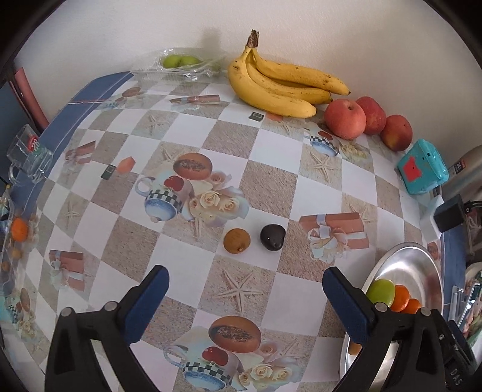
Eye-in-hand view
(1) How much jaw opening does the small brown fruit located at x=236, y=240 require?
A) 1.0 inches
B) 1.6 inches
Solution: A
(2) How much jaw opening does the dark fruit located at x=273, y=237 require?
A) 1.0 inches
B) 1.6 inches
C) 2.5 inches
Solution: A
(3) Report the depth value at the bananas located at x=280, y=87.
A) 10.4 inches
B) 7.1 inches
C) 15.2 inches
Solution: A
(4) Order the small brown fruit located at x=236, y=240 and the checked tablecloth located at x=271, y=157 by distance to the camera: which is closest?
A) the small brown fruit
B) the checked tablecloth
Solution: A
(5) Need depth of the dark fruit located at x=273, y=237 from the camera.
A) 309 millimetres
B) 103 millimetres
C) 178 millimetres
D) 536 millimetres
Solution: C
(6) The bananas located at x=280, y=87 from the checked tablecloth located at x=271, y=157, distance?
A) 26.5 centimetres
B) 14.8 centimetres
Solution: B
